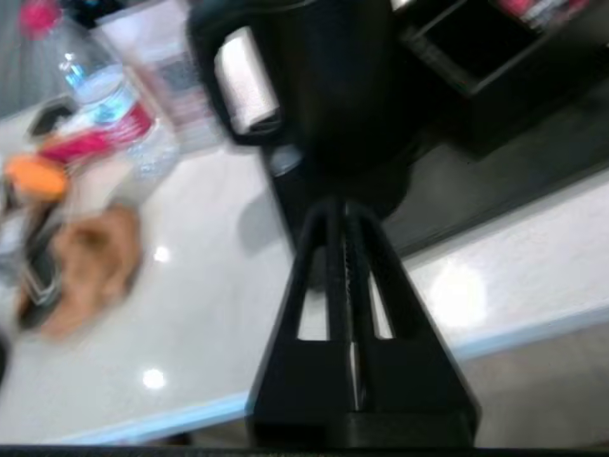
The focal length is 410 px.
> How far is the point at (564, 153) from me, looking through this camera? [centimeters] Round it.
35
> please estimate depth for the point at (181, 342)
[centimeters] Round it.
37
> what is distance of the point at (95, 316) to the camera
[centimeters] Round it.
42
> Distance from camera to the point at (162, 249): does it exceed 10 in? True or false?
True.
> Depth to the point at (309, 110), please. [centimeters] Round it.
36
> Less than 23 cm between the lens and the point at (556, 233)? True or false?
False.
